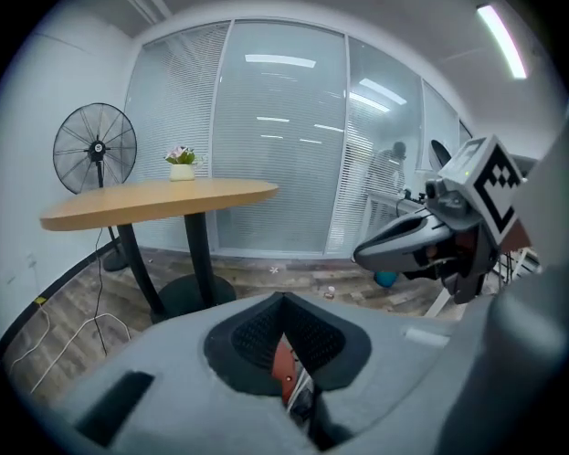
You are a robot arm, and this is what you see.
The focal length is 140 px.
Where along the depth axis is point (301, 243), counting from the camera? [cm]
about 136.0 cm
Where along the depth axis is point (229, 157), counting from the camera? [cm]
about 98.5 cm
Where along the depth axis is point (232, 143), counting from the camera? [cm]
about 94.6 cm
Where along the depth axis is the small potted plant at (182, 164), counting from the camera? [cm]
about 51.7 cm
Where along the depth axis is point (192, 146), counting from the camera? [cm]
about 90.4 cm
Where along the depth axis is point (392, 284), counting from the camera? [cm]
about 103.2 cm
